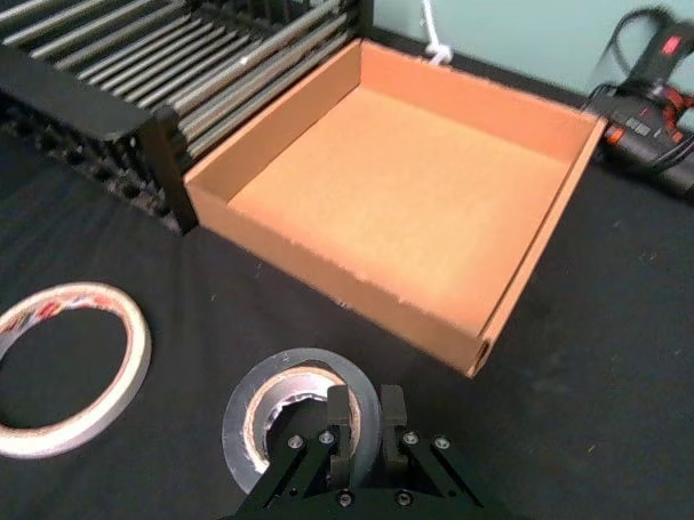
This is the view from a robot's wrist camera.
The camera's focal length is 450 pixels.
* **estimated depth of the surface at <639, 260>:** 27.7 centimetres
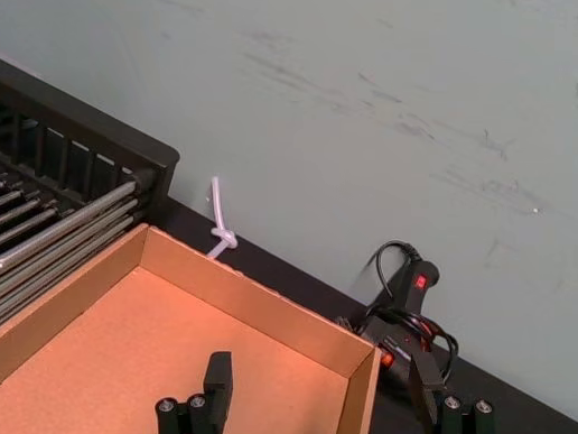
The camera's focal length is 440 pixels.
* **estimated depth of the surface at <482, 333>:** 40.1 centimetres
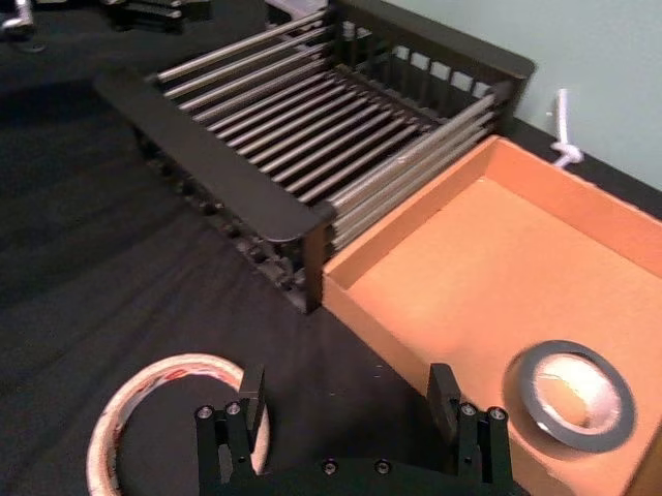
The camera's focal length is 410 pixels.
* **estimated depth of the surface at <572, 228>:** 32.4 centimetres
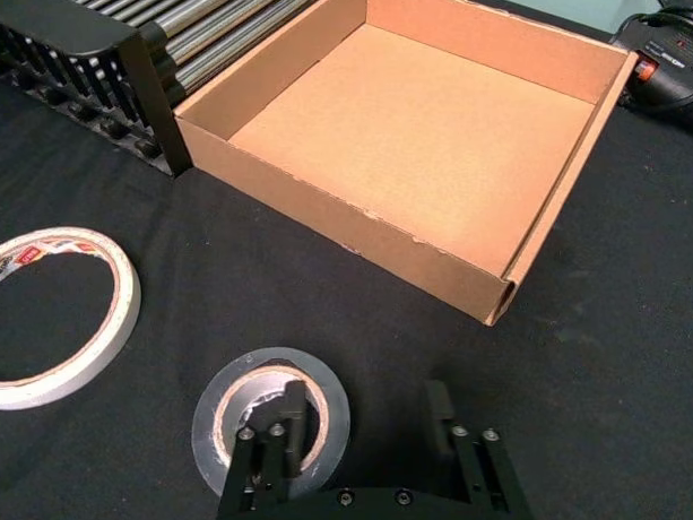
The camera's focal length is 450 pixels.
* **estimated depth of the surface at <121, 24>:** 20.4 centimetres
